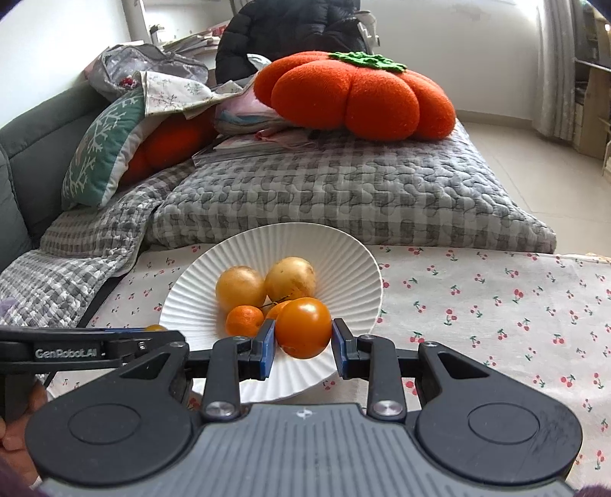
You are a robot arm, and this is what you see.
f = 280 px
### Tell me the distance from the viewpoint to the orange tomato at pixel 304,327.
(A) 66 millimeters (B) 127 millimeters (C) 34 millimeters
(B)

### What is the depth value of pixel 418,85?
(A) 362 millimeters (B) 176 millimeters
(A)

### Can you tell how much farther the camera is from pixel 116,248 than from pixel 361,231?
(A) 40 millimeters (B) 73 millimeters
(B)

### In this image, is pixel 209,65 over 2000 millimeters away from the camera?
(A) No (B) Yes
(A)

